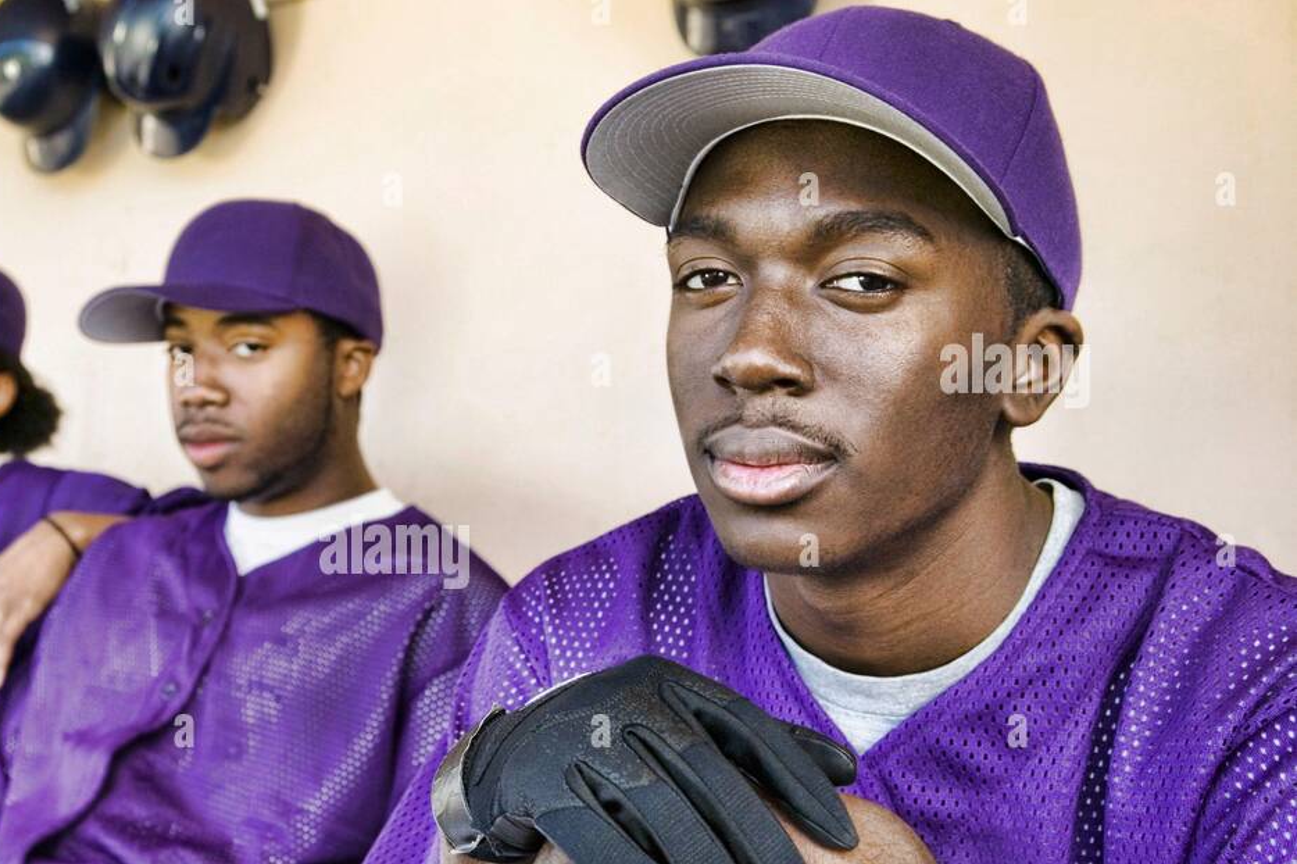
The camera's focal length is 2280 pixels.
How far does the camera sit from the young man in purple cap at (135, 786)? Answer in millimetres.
1615 mm, roughly.
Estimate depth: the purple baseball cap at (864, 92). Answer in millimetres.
It's about 1015 mm away.
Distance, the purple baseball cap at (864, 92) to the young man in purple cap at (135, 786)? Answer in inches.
My estimate is 32 in.
